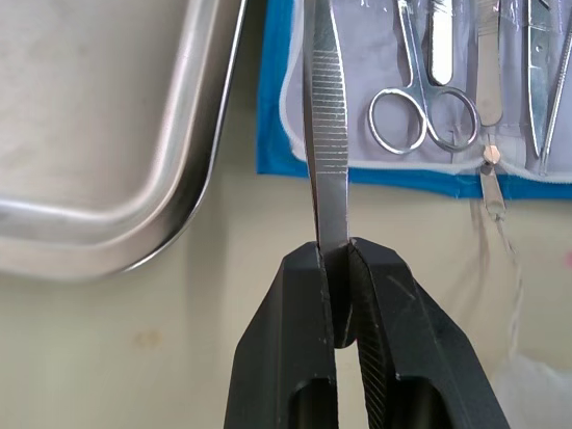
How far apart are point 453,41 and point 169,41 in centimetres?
11.7

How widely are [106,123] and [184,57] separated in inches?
1.64

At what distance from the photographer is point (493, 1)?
0.165 m

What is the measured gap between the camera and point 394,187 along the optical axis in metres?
0.160

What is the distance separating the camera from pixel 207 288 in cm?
15.5

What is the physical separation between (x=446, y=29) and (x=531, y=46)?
3.7cm

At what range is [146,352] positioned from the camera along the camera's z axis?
0.151 m

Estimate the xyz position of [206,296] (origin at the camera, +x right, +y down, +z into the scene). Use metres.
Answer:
(-0.030, 0.031, 0.154)

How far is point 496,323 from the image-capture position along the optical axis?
6.02 inches

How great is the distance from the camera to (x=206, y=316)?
0.503 ft

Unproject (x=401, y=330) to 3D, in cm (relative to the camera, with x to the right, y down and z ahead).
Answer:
(1.9, 1.9, 6.5)

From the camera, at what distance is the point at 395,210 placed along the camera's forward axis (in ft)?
0.522

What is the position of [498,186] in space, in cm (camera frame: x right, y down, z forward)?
(8.4, -1.1, 15.8)

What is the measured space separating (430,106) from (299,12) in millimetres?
62

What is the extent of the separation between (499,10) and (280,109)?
0.349ft

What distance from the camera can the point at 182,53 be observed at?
0.553 ft

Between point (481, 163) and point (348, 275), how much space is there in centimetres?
9.5

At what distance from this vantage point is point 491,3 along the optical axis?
0.165m
